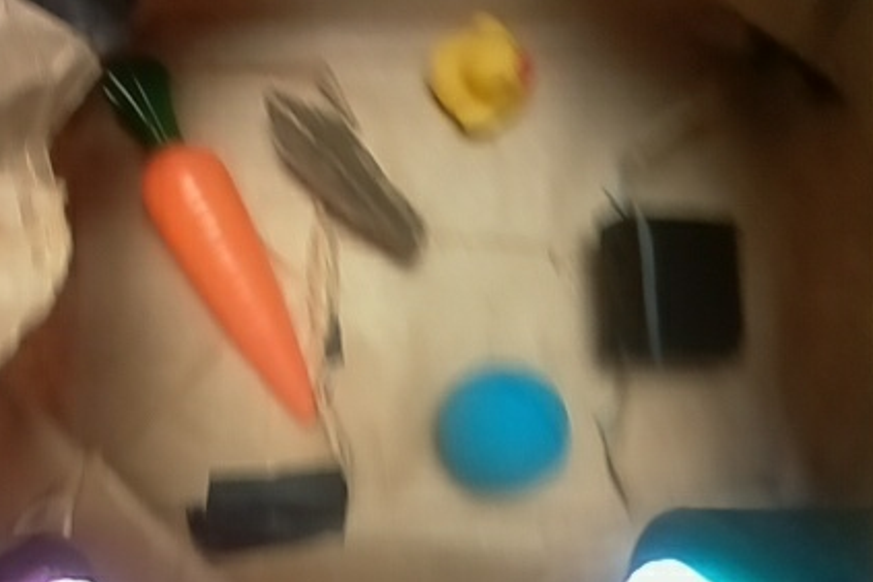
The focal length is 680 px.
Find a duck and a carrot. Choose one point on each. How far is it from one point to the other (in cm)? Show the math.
Duck: at (481, 75), depth ≈ 22.0 cm
Carrot: at (192, 199), depth ≈ 21.6 cm
Difference across the image ≈ 10.2 cm
Depth difference = 22.0 − 21.6 = 0.4 cm
Distance = √(difference across the image² + depth difference²) = √(10.2² + 0.4²) = 10.2 cm
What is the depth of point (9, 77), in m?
0.138
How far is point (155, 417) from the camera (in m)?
0.237
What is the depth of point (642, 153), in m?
0.233
